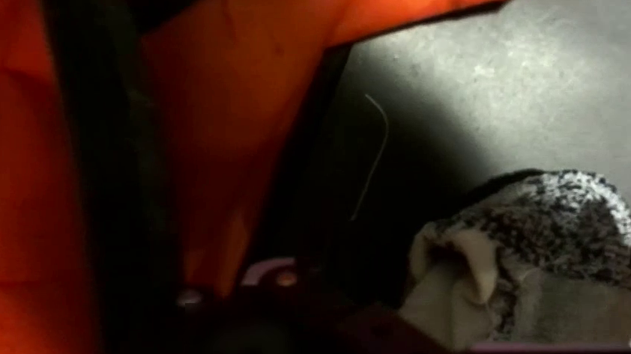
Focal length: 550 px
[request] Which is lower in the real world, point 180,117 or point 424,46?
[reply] Point 424,46
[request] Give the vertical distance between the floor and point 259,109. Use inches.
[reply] 1.4 inches
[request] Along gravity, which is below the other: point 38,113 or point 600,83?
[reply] Point 600,83
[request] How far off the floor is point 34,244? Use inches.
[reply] 3.2 inches
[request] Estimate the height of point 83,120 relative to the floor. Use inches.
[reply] 2.9 inches
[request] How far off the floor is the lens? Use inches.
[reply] 8.1 inches
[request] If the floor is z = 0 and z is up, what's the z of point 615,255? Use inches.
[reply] 1.9 inches
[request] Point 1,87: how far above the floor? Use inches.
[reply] 2.6 inches
